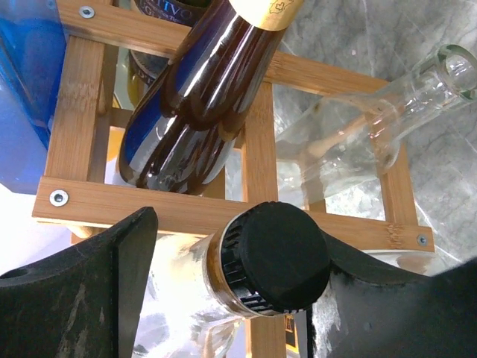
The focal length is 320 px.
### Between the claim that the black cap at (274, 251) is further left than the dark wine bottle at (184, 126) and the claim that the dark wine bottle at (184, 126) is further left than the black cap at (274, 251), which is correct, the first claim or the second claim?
the second claim

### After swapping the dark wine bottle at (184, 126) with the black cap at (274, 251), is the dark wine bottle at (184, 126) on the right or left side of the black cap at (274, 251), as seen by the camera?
right

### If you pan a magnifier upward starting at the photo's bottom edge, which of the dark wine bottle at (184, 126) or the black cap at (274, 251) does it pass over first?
the black cap

